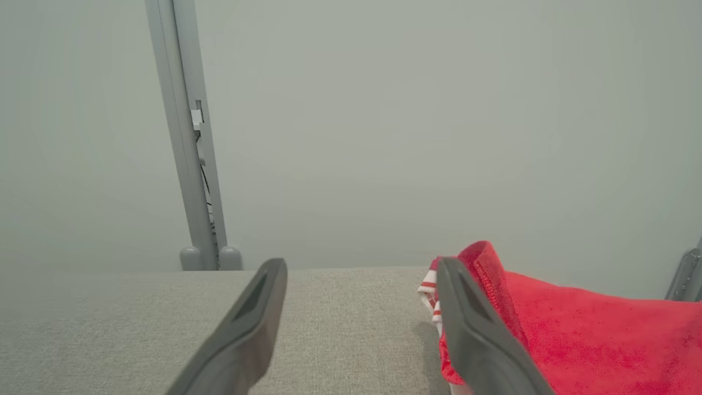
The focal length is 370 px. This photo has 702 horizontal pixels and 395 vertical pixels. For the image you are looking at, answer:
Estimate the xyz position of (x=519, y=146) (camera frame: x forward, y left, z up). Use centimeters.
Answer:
(67.9, -30.3, 9.1)

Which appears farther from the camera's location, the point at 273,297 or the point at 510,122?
the point at 510,122

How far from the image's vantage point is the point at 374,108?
0.649m

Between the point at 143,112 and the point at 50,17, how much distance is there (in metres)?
0.183

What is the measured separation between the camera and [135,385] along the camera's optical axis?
0.764ft

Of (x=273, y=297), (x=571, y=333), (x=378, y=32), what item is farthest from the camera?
(x=378, y=32)

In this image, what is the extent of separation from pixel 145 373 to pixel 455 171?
58.1cm

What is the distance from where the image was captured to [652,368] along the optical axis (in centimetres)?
18.6

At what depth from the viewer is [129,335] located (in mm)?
280

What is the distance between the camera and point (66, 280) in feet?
1.214

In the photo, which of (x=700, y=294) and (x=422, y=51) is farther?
(x=700, y=294)

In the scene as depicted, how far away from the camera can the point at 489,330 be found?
0.078 meters

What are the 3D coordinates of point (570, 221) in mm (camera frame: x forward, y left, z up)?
(730, -436, -48)

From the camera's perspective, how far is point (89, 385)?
230 mm

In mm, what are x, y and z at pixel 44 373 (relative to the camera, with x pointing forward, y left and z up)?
(237, 209, -119)

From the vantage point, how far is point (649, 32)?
2.042 feet

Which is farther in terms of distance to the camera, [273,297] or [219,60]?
[219,60]

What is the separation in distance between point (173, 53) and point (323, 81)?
242 millimetres

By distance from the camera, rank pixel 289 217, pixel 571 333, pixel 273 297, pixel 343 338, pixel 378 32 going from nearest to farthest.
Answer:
pixel 273 297, pixel 571 333, pixel 343 338, pixel 378 32, pixel 289 217

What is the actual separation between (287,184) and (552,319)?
53.7 cm

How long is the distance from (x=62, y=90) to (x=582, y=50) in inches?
33.75

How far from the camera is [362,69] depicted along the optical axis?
628 millimetres

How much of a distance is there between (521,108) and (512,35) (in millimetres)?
118
